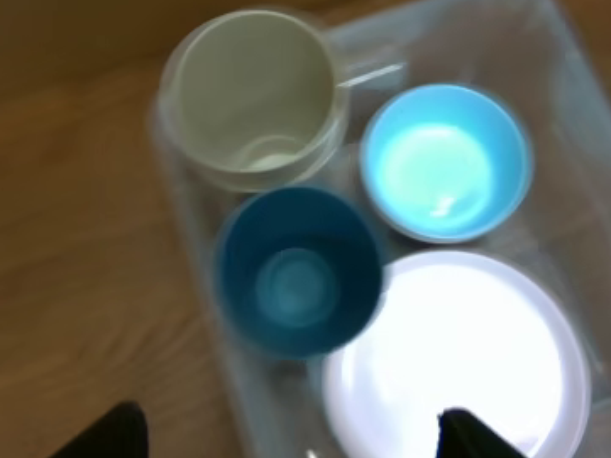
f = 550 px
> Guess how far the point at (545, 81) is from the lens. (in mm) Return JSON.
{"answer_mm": 384}
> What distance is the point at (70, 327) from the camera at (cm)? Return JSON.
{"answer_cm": 46}
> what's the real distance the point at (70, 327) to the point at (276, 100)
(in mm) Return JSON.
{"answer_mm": 264}
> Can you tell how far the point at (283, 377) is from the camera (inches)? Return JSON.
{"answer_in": 17}
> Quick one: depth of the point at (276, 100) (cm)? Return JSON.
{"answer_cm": 37}
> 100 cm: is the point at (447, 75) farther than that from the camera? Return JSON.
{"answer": false}
